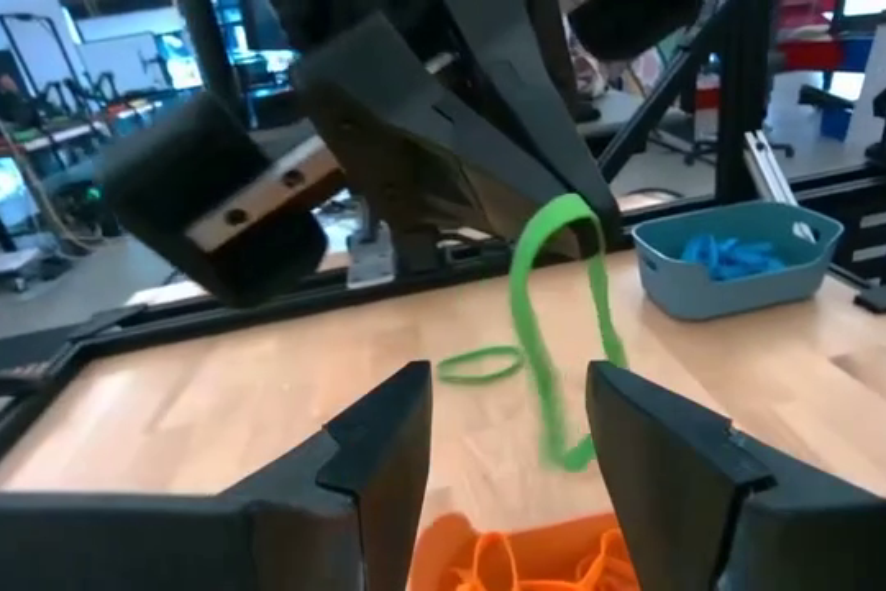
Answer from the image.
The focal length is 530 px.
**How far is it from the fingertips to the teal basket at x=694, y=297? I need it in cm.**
36.6cm.

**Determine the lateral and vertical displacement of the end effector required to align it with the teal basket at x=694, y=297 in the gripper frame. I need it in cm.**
Right by 17.6cm and down by 8.9cm.

